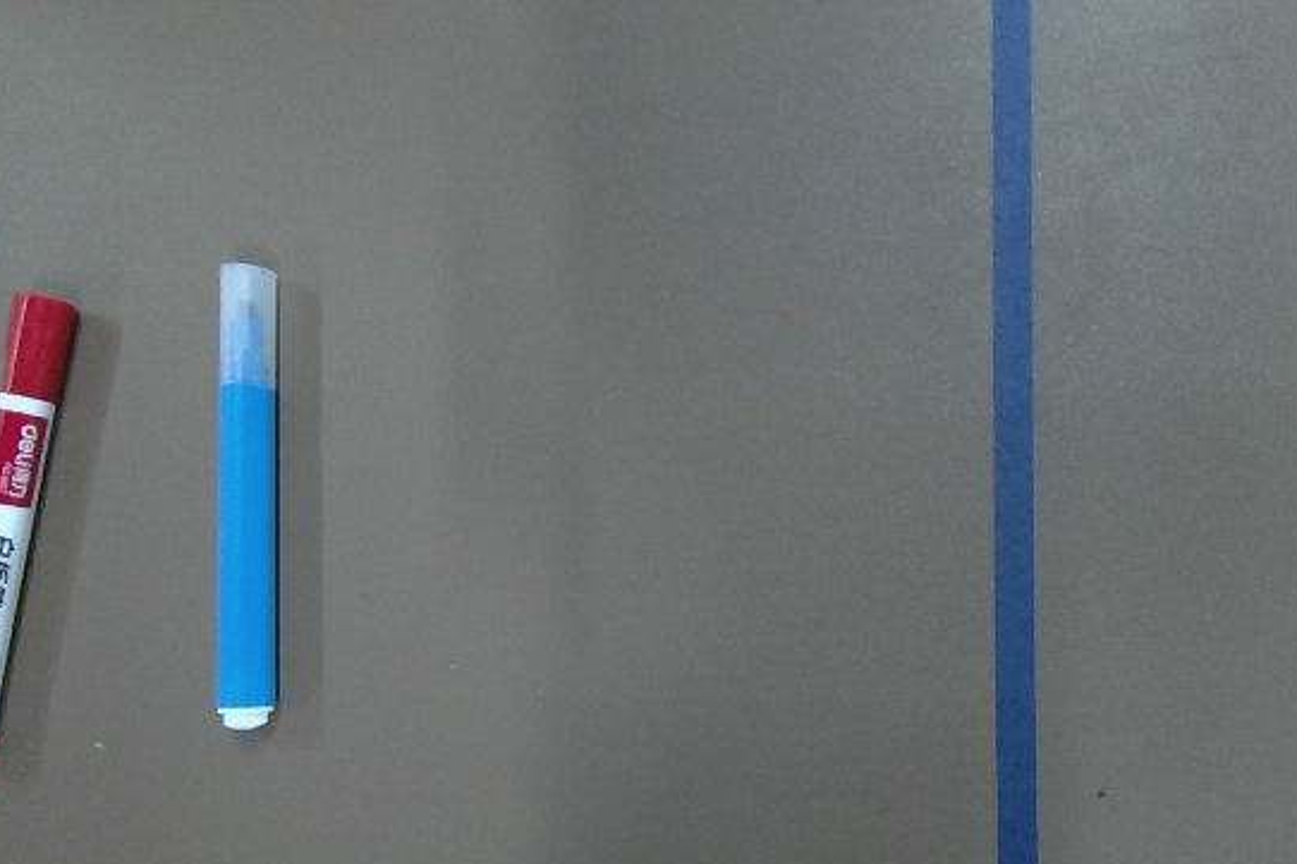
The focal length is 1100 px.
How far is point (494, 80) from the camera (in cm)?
32.2
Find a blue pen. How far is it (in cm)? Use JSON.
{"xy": [252, 503], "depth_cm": 31.9}
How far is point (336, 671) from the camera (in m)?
0.321
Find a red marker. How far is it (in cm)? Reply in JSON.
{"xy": [8, 515], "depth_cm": 33.2}
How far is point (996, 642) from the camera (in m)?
0.288
